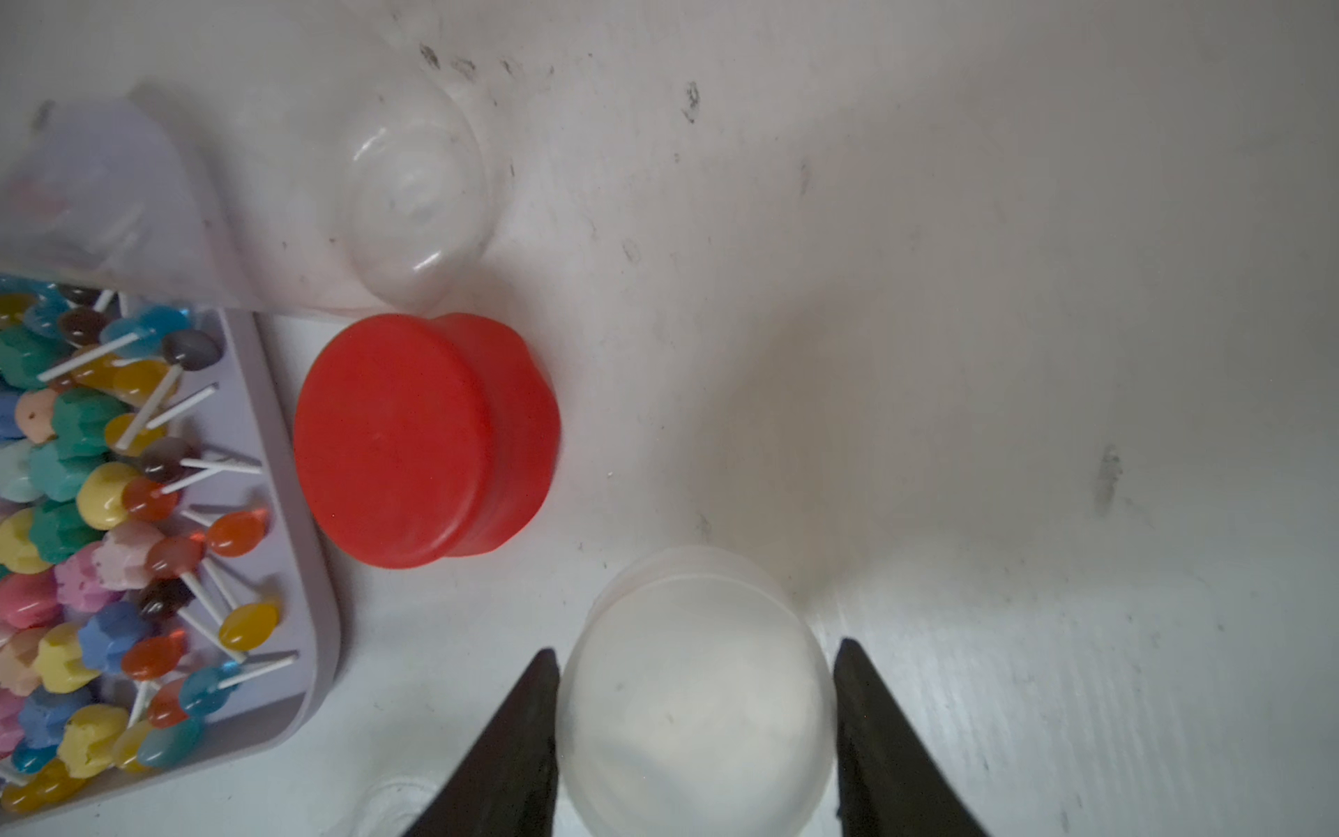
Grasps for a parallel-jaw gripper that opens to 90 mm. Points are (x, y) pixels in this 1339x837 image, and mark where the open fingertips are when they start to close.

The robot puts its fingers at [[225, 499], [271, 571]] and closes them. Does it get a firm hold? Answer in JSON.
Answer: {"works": true}

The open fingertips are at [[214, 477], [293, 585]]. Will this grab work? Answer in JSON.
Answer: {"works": true}

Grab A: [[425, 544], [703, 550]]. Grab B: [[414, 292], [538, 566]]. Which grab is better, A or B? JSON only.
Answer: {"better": "B", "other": "finger_hits_object"}

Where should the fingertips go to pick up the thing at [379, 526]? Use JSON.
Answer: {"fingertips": [[436, 285], [462, 588]]}

